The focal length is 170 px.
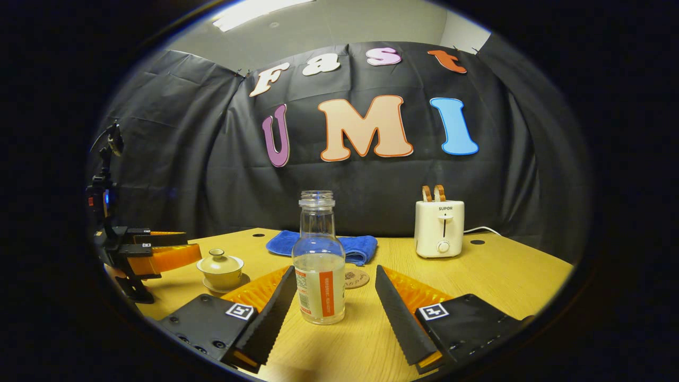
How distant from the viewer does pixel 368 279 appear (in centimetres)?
29.8

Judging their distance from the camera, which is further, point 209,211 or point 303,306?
point 209,211

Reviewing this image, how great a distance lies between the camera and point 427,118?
55.0 centimetres

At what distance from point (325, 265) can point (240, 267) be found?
0.18 meters

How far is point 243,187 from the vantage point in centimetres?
83.9

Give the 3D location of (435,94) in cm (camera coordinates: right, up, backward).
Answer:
(41.4, 49.7, -52.4)

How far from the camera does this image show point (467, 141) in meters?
0.50

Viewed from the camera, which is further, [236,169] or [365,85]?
[236,169]

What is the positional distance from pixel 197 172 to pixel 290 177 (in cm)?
57.4

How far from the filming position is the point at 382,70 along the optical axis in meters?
0.59

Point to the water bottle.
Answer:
[318, 265]

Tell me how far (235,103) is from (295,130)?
0.67m

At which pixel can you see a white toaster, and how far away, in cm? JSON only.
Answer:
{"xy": [440, 228], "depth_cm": 35.5}

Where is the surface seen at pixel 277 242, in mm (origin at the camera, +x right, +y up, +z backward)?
(-195, -165, -485)

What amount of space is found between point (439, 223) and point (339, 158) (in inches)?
18.22

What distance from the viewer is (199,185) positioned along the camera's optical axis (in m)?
0.69

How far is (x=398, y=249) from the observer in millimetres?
494

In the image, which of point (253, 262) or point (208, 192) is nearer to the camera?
point (253, 262)

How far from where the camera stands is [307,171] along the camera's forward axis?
0.72 m
